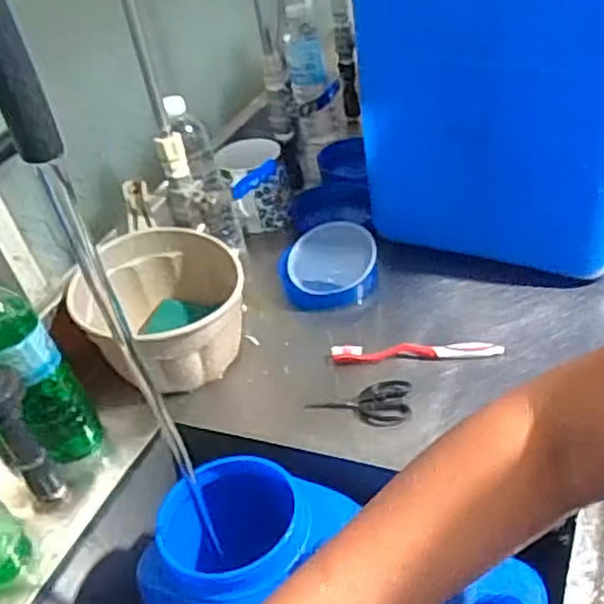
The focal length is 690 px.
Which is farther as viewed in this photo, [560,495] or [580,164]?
[580,164]

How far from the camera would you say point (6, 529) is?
623 mm

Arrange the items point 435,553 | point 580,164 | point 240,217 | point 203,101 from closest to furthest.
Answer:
1. point 435,553
2. point 580,164
3. point 240,217
4. point 203,101

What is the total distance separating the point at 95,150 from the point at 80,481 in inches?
17.02

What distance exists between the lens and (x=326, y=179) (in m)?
1.050

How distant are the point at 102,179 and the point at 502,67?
519 mm

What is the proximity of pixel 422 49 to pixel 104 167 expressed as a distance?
17.23 inches

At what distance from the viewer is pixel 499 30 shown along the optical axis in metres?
0.656

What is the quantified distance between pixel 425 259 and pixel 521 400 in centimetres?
52.5

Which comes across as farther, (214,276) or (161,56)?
(161,56)

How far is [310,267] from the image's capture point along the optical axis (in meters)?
0.867

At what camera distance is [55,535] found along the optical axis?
2.200 feet

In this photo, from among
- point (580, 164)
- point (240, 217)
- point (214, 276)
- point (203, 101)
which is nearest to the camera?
point (580, 164)

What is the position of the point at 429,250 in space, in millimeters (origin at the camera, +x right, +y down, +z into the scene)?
(166, -65, 873)

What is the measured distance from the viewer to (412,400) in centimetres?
69.6

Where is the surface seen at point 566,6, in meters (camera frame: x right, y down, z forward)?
(0.244, -0.270, 0.622)

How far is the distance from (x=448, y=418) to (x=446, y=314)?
6.04 inches

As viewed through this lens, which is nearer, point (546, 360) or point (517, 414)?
point (517, 414)

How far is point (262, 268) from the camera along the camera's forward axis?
0.895 m

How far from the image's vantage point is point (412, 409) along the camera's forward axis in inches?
27.20

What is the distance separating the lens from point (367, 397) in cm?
70.5

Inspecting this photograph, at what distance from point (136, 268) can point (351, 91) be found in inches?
21.04

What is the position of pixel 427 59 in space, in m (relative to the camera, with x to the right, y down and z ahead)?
(0.134, -0.250, 0.726)
